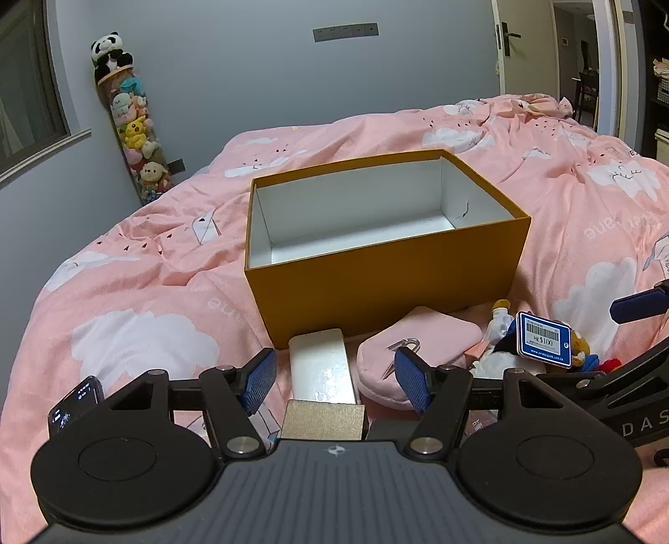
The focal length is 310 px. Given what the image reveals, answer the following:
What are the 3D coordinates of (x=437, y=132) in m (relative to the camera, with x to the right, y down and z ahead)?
(0.273, -0.396, 0.743)

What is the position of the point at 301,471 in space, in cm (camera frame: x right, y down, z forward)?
(-0.7, 3.6, 5.1)

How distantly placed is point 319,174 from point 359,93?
68.46 inches

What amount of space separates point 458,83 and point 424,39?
399 mm

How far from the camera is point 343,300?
0.992 feet

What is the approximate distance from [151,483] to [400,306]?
0.982 ft

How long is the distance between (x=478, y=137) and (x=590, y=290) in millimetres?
673

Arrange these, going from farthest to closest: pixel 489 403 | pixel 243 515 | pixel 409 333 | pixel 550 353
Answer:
pixel 409 333 > pixel 550 353 > pixel 489 403 > pixel 243 515

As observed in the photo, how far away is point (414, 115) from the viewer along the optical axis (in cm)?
81.3

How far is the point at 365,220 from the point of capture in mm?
499

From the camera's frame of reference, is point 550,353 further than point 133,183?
No

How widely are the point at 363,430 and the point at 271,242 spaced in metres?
0.356

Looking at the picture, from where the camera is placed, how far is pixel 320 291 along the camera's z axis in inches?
11.41

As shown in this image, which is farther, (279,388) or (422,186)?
(422,186)

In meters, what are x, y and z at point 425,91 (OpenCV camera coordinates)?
(0.605, -1.282, 1.776)

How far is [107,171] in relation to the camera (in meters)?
1.460

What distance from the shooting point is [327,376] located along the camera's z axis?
0.928ft

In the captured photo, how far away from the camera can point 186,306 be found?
297 mm

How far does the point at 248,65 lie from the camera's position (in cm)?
159.9

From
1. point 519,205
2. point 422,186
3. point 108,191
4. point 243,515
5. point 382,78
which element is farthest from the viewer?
point 382,78

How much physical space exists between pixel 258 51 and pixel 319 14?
469 millimetres

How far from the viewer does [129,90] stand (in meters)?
1.375

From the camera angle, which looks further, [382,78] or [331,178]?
[382,78]
